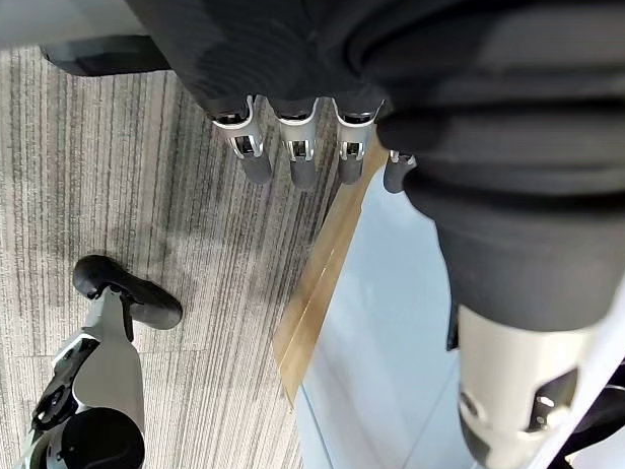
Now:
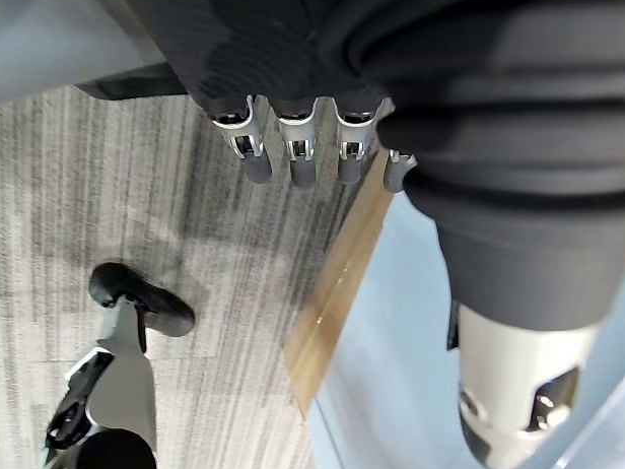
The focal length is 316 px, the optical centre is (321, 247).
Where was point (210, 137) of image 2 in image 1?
[190, 127]
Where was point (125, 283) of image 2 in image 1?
[109, 275]
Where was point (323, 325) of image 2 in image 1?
[309, 313]
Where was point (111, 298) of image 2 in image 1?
[95, 290]
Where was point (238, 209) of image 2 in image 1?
[221, 200]
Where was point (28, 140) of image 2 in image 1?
[8, 132]
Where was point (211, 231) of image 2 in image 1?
[195, 223]
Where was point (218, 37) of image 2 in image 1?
on the gripper
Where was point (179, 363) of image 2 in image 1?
[167, 357]
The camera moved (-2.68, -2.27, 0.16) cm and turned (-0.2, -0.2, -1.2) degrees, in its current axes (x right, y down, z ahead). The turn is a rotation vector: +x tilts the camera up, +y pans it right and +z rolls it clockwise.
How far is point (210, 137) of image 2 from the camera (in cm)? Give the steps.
Match in image 1: (190, 127)
Lens distortion: small
Without the rotation = (190, 127) rotated by (0.2, 0.2, 1.2) degrees = (194, 123)
Disparity in x = 194 - 210 = -16 px
Pixels from centre = 194 - 321 = -127 px
Depth = (focal length * move right - pixels from centre * move ahead) / disparity = (316 * (-2.68) - (-127) * 0.16) / (-16) = (-846.88 - (-20.32)) / (-16) = -826.56 / (-16) = 51.7 cm
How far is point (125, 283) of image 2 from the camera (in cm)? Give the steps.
Match in image 1: (109, 275)
Lens distortion: small
Without the rotation = (109, 275) rotated by (0.2, 0.2, 1.2) degrees = (110, 269)
Disparity in x = 110 - 125 = -15 px
Pixels from centre = 110 - 321 = -211 px
Depth = (focal length * move right - pixels from centre * move ahead) / disparity = (316 * (-2.68) - (-211) * 0.16) / (-15) = (-846.88 - (-33.76)) / (-15) = -813.12 / (-15) = 54.2 cm
